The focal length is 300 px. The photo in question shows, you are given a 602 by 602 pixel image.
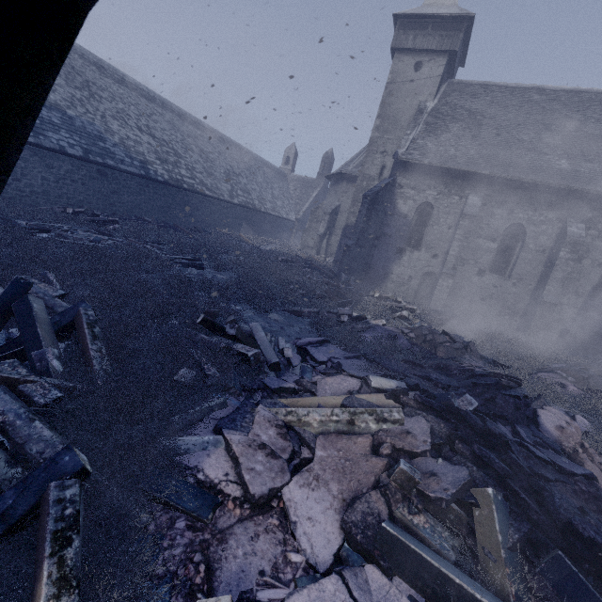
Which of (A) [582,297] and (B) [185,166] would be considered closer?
(A) [582,297]

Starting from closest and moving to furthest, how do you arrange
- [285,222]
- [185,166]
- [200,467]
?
[200,467] → [185,166] → [285,222]

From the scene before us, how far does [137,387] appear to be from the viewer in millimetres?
3172

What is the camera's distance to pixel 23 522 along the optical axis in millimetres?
1801

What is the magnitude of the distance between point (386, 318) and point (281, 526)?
27.1ft

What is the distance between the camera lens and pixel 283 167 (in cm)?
4269

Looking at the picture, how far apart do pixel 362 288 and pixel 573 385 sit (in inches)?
332

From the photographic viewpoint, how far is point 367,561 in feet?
7.63

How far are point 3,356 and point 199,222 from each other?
66.8 feet

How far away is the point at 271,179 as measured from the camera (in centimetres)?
3584

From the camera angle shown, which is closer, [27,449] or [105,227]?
[27,449]

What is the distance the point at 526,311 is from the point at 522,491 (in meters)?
15.0

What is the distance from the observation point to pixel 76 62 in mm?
17016

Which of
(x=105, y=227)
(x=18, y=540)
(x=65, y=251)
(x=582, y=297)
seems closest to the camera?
(x=18, y=540)

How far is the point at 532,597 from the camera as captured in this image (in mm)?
2137

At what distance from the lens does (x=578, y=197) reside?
44.8 feet

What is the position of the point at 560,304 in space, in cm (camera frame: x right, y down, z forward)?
(1235, 16, 1434)

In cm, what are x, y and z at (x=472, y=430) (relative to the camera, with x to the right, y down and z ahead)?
(208, 156, 364)

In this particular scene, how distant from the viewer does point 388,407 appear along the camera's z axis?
395cm

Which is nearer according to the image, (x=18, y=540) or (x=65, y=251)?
(x=18, y=540)

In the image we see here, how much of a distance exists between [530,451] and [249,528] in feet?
11.2

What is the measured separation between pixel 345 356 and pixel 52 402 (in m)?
4.52

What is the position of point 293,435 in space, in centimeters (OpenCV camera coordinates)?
(-8, 155, 346)
